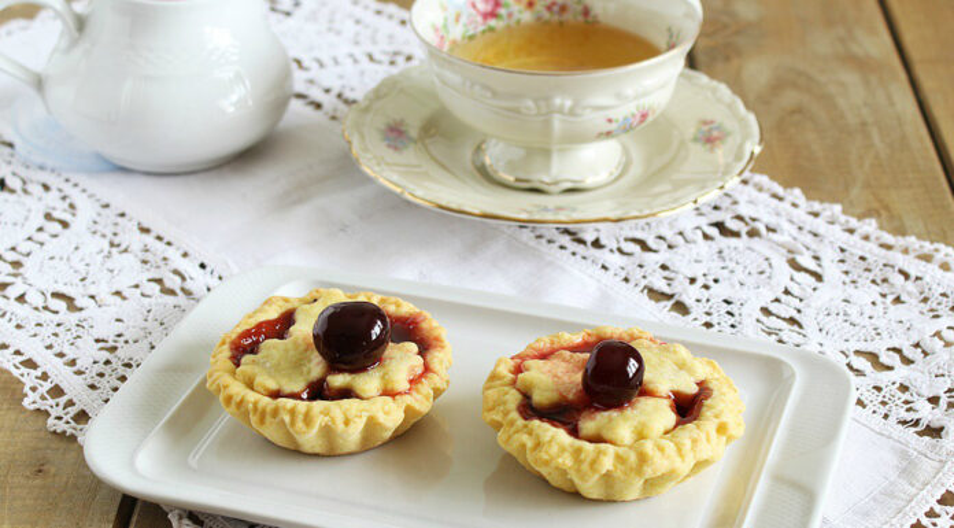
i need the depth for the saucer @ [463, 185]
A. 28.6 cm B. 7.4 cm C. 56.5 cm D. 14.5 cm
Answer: C
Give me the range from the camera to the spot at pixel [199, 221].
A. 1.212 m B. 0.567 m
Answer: B
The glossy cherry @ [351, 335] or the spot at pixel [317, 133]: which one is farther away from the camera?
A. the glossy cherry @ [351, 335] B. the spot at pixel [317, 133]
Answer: B
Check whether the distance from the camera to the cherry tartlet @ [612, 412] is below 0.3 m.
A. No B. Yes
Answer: A
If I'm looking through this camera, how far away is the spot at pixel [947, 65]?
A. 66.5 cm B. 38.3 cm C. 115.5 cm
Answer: A
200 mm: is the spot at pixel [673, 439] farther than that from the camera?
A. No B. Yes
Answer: B
